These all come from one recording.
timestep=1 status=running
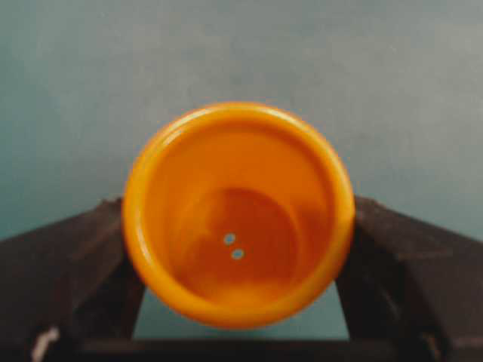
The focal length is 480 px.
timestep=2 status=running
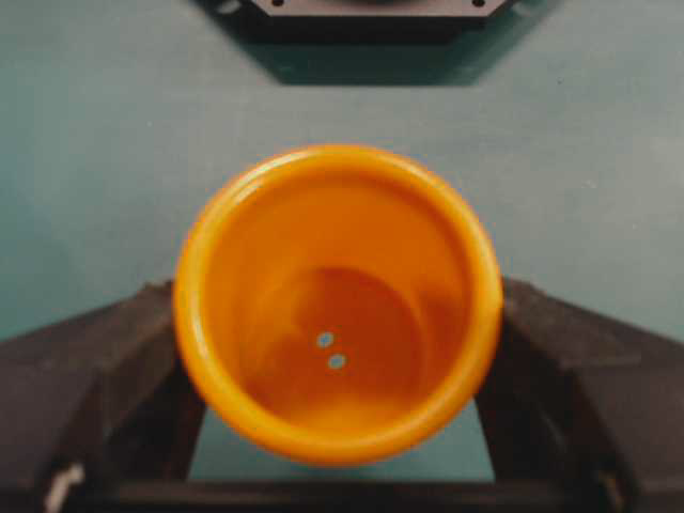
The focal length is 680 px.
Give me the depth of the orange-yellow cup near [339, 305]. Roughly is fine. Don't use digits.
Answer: Sixteen centimetres.
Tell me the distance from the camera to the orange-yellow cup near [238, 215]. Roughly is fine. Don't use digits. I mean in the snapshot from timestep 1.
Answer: Sixteen centimetres.
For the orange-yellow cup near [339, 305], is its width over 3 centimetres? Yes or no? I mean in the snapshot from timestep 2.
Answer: Yes.
